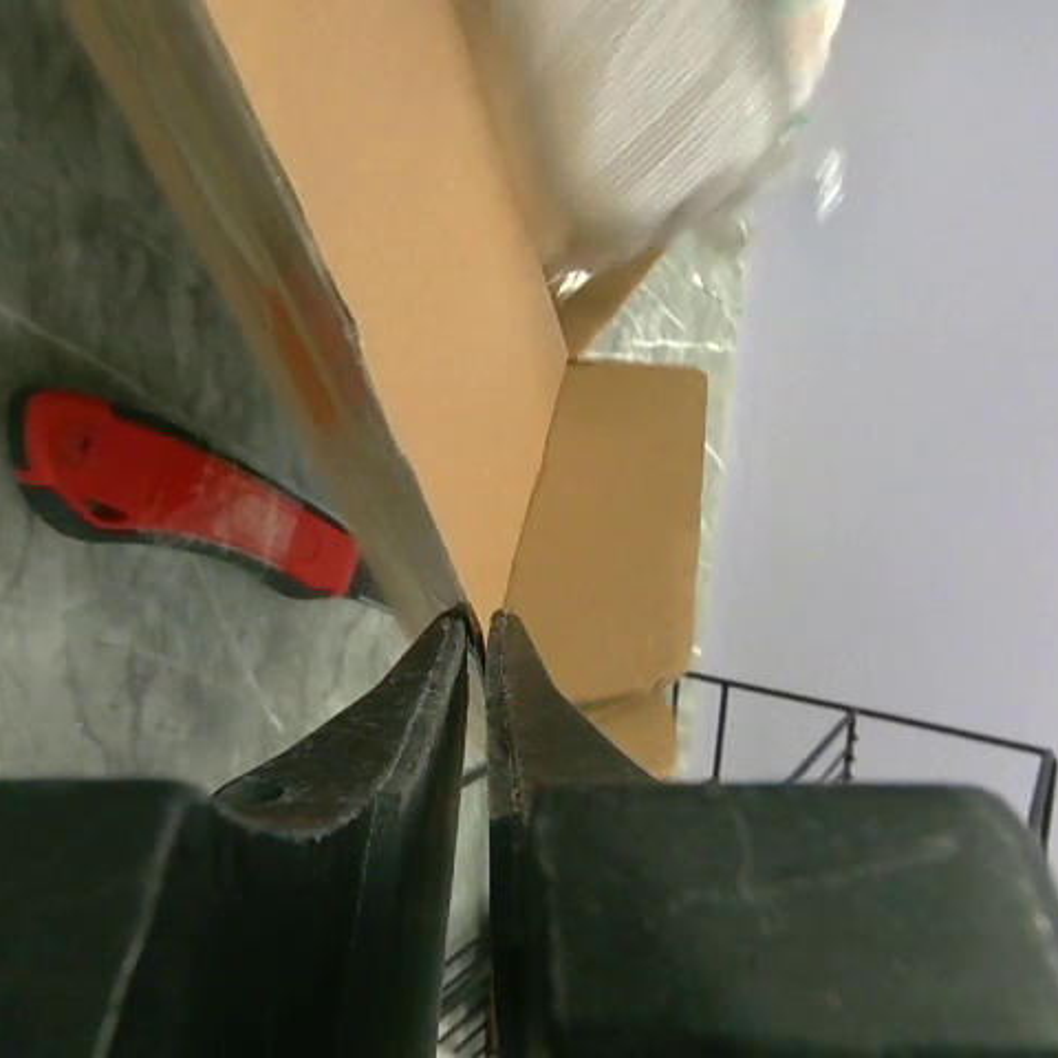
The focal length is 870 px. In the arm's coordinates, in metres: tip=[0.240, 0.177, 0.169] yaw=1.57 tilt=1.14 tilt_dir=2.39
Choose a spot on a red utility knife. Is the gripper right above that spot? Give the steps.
Red utility knife: pixel (109, 472)
Spot straight below the gripper: (10, 541)
Gap right in the picture ≈ 0.017 m
Gap up in the picture ≈ 0.019 m
Picture right, in the arm's axes = (cos(yaw), sin(yaw)) = (cos(1.57), sin(1.57)) = (0.001, 1.000)
Picture up, in the arm's axes = (-sin(yaw), cos(yaw)) = (-1.000, 0.001)
Move = gap right × picture right + gap up × picture up = 0.017 × (0.001, 1.000) + 0.019 × (-1.000, 0.001) = (-0.019, 0.017) m
Goal = tip + move = (0.240, 0.177) + (-0.019, 0.017) = (0.221, 0.194) m
Distance to move = √((-0.019)² + 0.017²) = 0.025 m
Lined up (within 0.02 m)? 0.025 ≥ 0.02, so no
